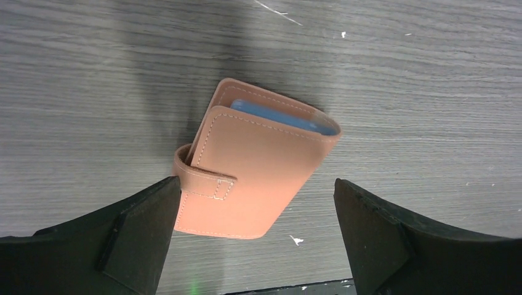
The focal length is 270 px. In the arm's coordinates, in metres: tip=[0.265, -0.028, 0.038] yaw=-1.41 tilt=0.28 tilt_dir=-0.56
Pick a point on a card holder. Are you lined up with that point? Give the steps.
Card holder: at (247, 164)
Spot straight below the gripper: (255, 180)
Gap right in the image ≈ -0.005 m
Gap up in the image ≈ 0.014 m
Image right, in the arm's axes = (cos(yaw), sin(yaw)) = (cos(-1.41), sin(-1.41)) = (0.160, -0.987)
Image up, in the arm's axes = (-sin(yaw), cos(yaw)) = (0.987, 0.160)
Move = gap right × image right + gap up × image up = -0.005 × (0.160, -0.987) + 0.014 × (0.987, 0.160) = (0.013, 0.007) m
Target = tip + move = (0.265, -0.028) + (0.013, 0.007) = (0.278, -0.021) m
Distance to move = √(0.013² + 0.007²) = 0.015 m
Lined up (within 0.02 m)? 0.015 < 0.02, so yes
